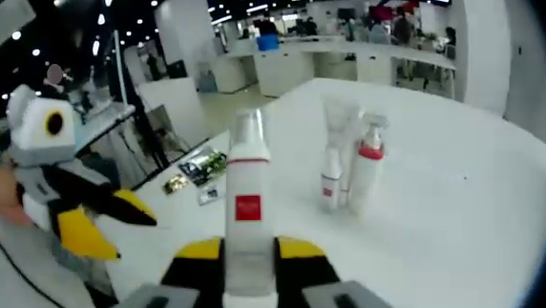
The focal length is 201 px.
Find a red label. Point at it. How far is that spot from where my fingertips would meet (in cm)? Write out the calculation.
Where the fingertips would meet: at (266, 231), depth ~ 12.8 cm
Red label: at (247, 208), depth ~ 10.8 cm
Forward = object depth - fingertip depth = 10.8 - 12.8 = -2.0 cm
Right of the fingertips ~ -1.3 cm
Down from the fingertips ~ -2.3 cm
Straight-line distance = sqrt(forward**2 + right**2 + down**2) = sqrt((-2.0)**2 + (-1.3)**2 + (-2.3)**2) = 3.3 cm
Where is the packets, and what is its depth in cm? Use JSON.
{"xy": [194, 174], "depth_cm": 49.3}
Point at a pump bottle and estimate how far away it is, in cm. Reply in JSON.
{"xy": [365, 166], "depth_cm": 23.9}
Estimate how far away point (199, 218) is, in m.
0.366
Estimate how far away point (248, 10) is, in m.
4.831
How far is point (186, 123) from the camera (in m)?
2.043
